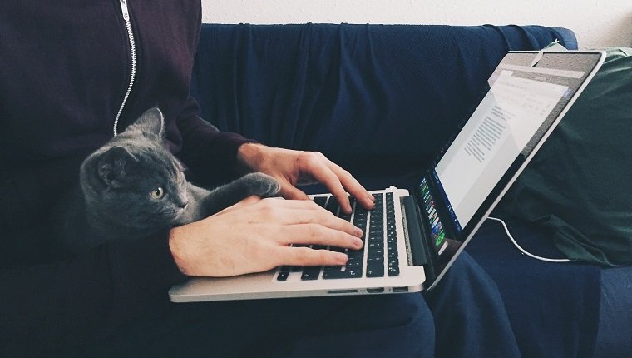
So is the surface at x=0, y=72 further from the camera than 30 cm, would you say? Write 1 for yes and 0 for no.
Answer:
1
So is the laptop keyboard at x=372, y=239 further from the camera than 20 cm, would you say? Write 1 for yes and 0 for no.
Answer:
1
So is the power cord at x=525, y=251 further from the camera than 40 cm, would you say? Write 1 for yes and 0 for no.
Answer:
1
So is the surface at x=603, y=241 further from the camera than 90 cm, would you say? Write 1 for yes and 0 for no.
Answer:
0
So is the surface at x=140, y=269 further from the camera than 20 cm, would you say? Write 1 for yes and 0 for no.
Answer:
1
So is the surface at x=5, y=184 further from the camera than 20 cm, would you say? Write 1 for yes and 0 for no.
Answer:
1
